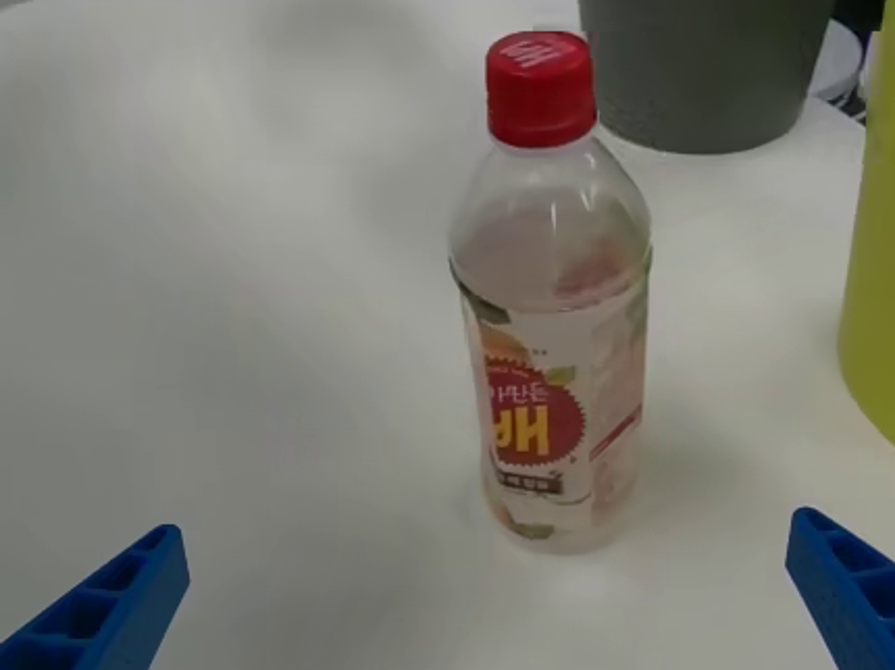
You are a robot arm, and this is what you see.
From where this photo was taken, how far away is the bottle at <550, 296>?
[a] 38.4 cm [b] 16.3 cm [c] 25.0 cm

[c]

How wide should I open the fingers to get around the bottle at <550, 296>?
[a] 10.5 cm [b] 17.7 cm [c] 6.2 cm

[c]

